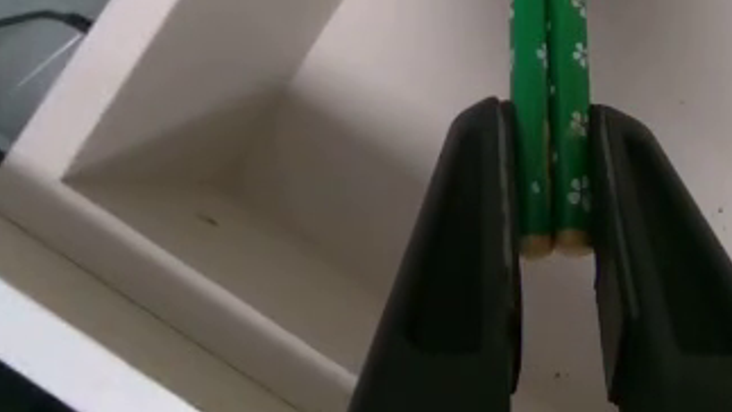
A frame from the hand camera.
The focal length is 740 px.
the chopsticks at 545,37 camera range: 12.0 centimetres
the spot at pixel 384,218 camera range: 36.6 centimetres
the spot at pixel 538,7 camera range: 12.0 centimetres
the spot at pixel 291,245 camera range: 34.7 centimetres
the spot at pixel 48,236 camera range: 23.9 centimetres
